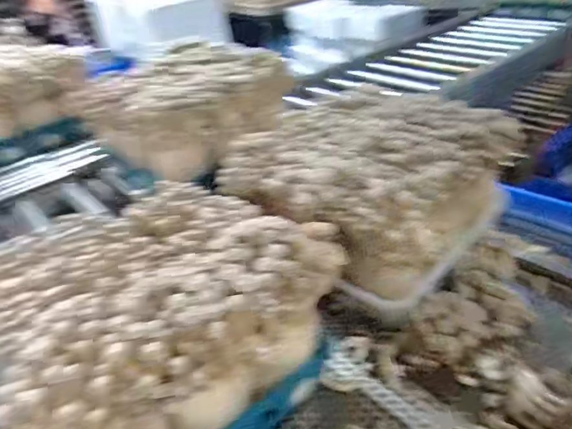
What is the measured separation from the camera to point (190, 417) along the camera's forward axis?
0.643 meters

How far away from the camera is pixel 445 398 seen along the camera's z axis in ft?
2.524

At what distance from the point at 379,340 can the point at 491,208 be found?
400 mm

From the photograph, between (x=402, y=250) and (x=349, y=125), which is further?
(x=349, y=125)

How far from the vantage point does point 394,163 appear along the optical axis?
89.8 cm

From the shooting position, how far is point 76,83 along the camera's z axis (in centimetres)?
174.7

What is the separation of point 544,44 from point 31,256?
246.9cm

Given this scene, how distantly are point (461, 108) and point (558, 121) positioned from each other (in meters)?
1.734

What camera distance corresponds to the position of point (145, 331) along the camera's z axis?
0.538 m

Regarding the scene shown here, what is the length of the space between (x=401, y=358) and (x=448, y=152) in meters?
0.385

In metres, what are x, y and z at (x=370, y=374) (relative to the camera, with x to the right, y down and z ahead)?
(0.151, 0.284, 0.843)

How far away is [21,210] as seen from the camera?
4.400ft

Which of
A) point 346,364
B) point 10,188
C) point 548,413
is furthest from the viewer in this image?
point 10,188

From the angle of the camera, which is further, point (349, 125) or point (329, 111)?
point (329, 111)

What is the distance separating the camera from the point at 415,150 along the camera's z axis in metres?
0.910

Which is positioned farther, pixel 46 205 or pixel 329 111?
pixel 46 205

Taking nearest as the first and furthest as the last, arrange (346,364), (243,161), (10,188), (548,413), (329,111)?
(548,413), (346,364), (243,161), (329,111), (10,188)

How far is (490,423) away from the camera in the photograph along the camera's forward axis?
0.724 metres

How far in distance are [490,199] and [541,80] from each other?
1.881m

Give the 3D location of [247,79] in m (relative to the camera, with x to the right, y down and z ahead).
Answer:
(-0.096, -0.339, 1.194)

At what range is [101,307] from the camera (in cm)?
59.2

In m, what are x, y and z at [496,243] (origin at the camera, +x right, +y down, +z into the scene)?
(0.459, 0.064, 1.032)

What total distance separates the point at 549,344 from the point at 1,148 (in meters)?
1.886
